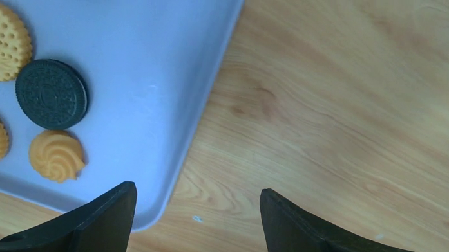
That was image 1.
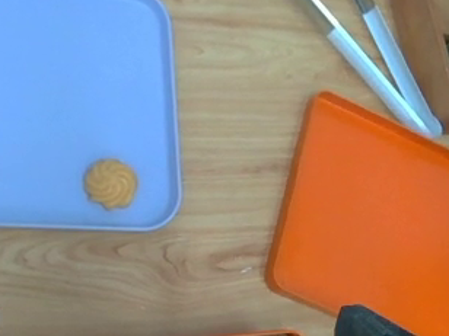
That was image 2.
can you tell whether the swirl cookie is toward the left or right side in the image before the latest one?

Left.

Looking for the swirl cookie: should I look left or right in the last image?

Left.

